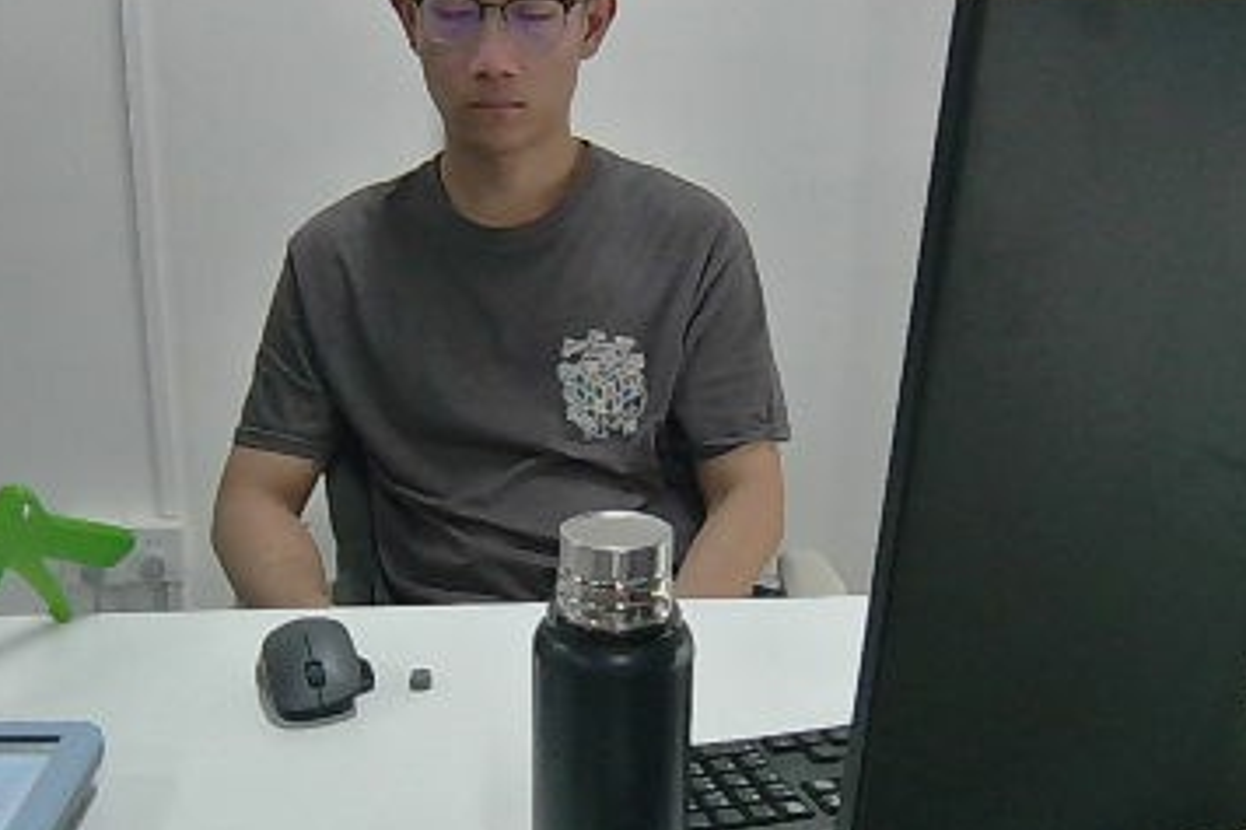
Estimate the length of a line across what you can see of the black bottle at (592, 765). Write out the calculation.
Real size ~ 6.5 cm
Edges: (533, 765), (684, 765)
Size in the image = 684 - 533 = 151 px
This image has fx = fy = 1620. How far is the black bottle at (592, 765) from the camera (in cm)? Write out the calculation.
Depth = focal length * real size / size in the image = 1620 * 6.5 / 151 = 69.7 cm
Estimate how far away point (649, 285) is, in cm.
149.8
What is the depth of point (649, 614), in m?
0.68
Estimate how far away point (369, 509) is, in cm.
156.3
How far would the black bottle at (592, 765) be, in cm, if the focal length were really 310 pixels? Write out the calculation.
Depth = focal length * real size / size in the image = 310 * 6.5 / 151 = 13.3 cm
